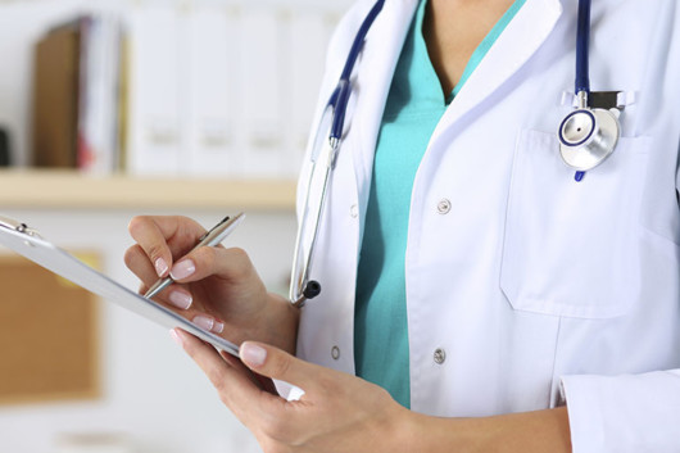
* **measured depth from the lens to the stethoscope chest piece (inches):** 34.5
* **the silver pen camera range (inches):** 38.4
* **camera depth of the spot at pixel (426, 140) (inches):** 38.4
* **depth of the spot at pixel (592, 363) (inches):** 34.8
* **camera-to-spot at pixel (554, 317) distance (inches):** 35.0
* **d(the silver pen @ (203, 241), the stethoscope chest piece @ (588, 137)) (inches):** 12.7
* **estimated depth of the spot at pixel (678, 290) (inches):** 35.0
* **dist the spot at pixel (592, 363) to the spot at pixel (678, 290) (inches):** 3.4
